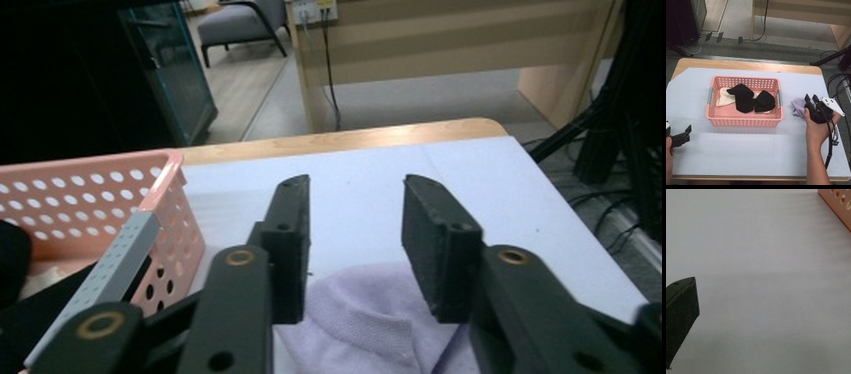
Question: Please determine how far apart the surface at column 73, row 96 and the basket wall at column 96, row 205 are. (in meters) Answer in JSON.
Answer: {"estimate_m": 1.24}

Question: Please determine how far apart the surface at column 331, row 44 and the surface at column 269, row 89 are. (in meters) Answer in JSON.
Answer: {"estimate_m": 1.17}

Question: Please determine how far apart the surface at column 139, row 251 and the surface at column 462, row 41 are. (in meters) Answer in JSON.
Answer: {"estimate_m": 1.44}

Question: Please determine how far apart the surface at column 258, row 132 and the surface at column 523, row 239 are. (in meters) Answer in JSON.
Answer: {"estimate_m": 1.79}

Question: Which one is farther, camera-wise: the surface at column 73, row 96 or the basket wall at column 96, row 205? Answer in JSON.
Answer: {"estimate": "surface at column 73, row 96"}

